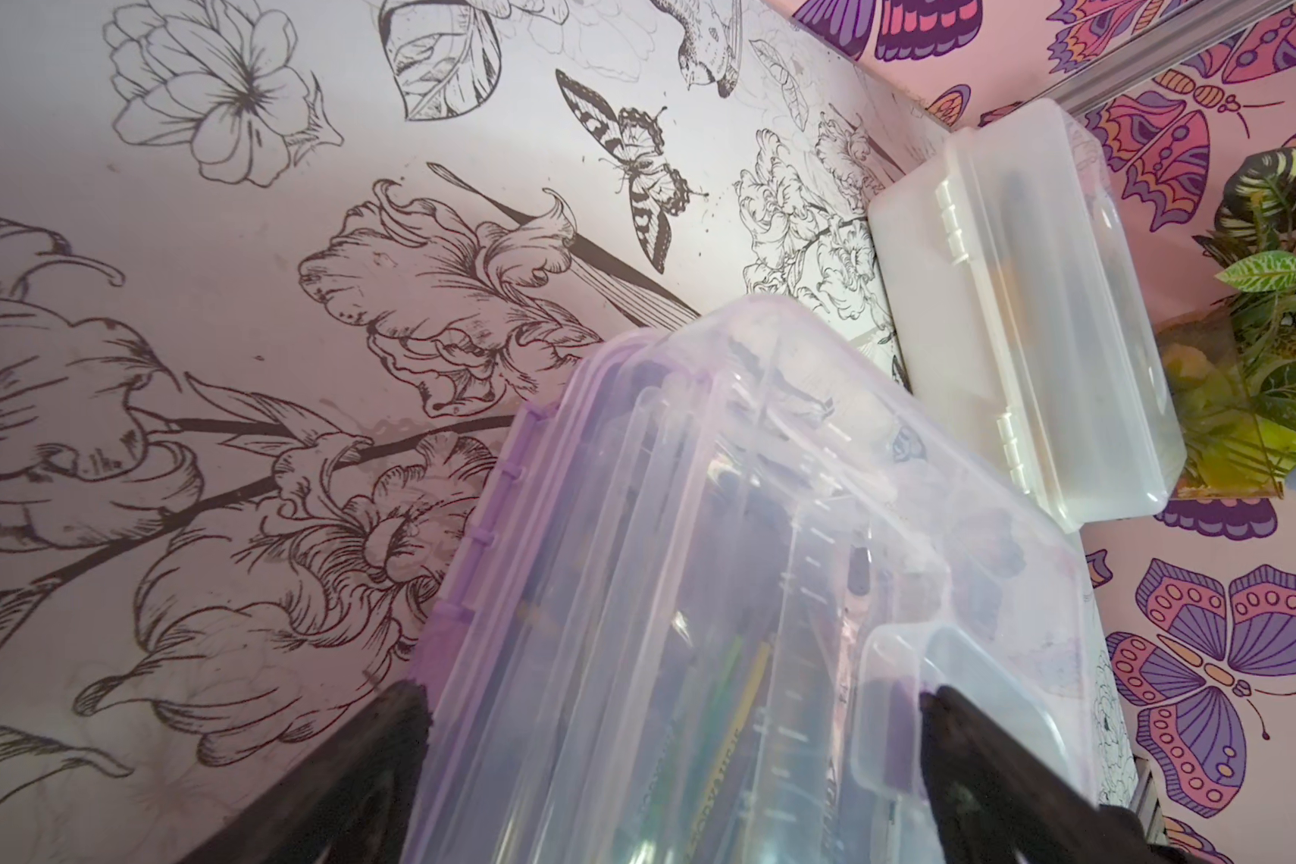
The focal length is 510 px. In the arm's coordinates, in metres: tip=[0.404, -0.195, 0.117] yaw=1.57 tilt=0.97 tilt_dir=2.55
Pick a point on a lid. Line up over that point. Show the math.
Lid: pixel (1027, 344)
Where the gripper would land: (485, 657)
Error right in the image ≈ 0.308 m
Error up in the image ≈ 0.161 m
Image right, in the arm's axes = (cos(yaw), sin(yaw)) = (cos(1.57), sin(1.57)) = (0.001, 1.000)
Image up, in the arm's axes = (-sin(yaw), cos(yaw)) = (-1.000, 0.001)
Move = error right * image right + error up * image up = 0.308 * (0.001, 1.000) + 0.161 * (-1.000, 0.001) = (-0.161, 0.308) m
Target = tip + move = (0.404, -0.195) + (-0.161, 0.308) = (0.243, 0.113) m
Distance to move = sqrt((-0.161)^2 + 0.308^2) = 0.348 m
Lined up to begin with (within 0.02 m)? 0.348 >= 0.02, so no
